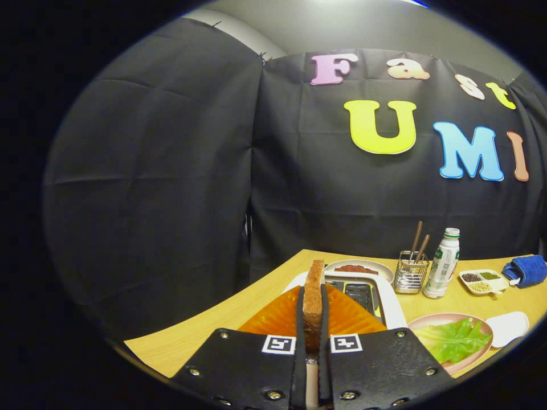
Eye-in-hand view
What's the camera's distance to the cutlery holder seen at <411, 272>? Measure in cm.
Estimated at 34.9 centimeters.
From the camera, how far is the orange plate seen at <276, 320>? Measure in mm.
86 millimeters, roughly.
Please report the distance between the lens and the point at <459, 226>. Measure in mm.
Roughly 481 millimeters.
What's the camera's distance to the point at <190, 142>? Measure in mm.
Maybe 651 millimeters.
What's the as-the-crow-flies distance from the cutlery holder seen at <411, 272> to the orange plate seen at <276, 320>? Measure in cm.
My estimate is 44.9 centimeters.
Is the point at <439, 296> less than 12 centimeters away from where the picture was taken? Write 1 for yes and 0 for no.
0
